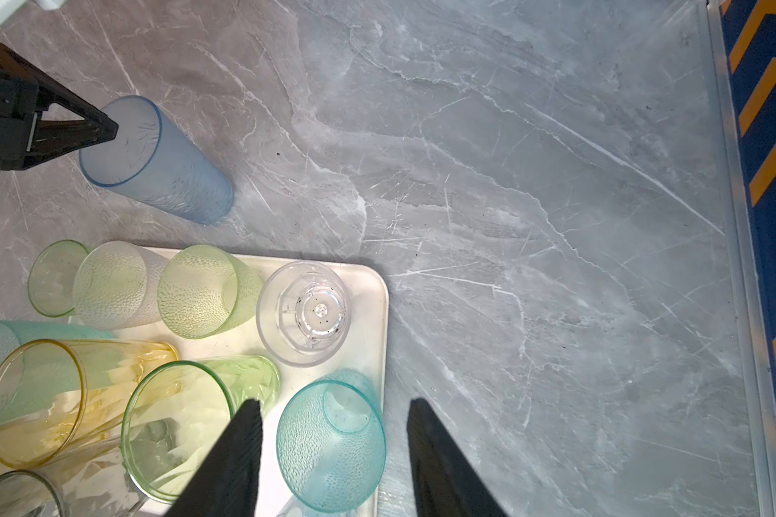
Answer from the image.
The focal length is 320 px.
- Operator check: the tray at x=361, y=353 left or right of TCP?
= right
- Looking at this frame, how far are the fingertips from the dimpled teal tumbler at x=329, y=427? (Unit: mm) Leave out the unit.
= 163
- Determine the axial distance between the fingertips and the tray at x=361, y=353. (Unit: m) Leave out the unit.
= 0.192
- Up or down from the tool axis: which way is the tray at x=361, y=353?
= down
